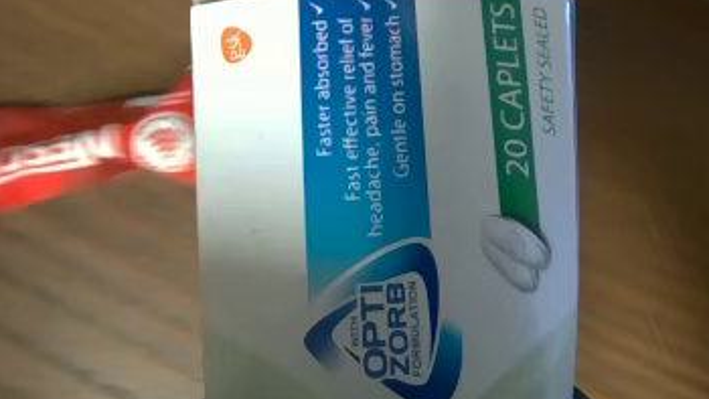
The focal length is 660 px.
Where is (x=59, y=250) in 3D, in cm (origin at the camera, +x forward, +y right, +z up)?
(17.5, -7.7, -1.3)

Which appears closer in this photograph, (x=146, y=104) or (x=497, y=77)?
(x=497, y=77)

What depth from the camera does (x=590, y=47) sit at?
0.18 metres

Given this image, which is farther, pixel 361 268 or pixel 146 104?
pixel 146 104

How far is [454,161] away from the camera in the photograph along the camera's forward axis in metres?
0.07

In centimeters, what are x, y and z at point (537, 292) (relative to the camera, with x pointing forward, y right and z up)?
(7.4, 2.1, -1.1)

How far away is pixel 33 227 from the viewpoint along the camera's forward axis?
17.4 centimetres

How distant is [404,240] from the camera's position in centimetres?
7.3

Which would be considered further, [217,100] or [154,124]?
[154,124]

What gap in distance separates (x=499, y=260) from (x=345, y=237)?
0.02 metres

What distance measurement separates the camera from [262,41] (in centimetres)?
7.6

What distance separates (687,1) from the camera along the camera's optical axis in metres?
0.18

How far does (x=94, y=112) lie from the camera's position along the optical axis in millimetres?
174

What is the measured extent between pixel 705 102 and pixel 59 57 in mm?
179

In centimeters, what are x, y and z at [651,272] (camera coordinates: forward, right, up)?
(18.5, 8.5, -2.1)

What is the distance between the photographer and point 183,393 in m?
0.18

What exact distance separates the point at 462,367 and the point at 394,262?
0.046 feet

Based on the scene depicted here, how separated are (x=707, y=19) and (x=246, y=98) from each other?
6.44 inches

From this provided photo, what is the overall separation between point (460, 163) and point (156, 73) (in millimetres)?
124

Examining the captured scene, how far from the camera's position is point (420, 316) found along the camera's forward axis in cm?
7.3

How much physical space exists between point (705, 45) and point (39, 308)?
0.650 ft
